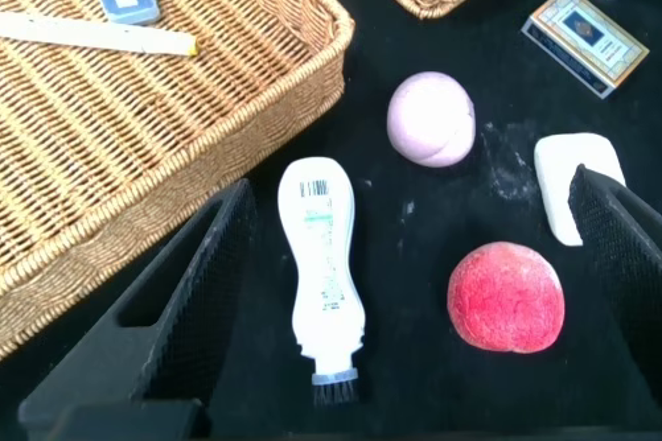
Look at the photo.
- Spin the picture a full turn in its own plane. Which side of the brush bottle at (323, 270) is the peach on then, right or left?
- Right.
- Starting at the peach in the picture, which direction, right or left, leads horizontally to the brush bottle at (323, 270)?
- Left.
